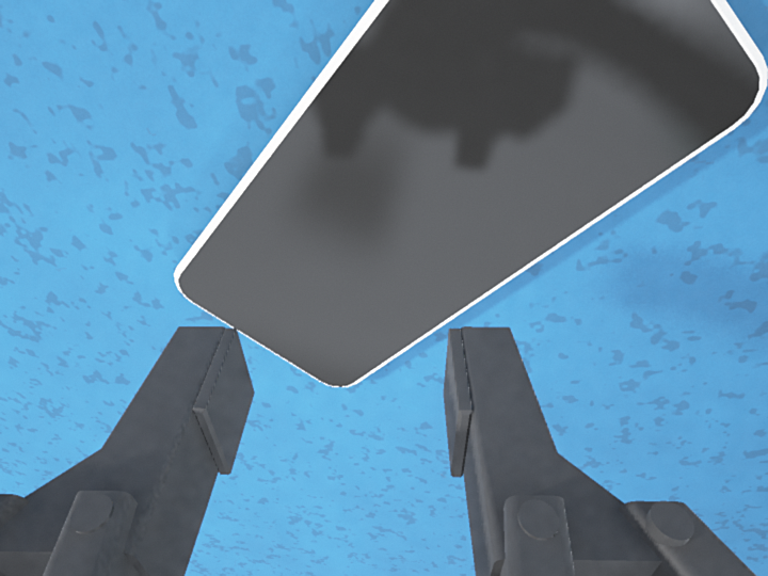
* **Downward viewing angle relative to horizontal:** 49 deg
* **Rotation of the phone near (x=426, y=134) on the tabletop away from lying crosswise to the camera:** 49 deg
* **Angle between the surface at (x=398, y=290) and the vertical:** 90 deg
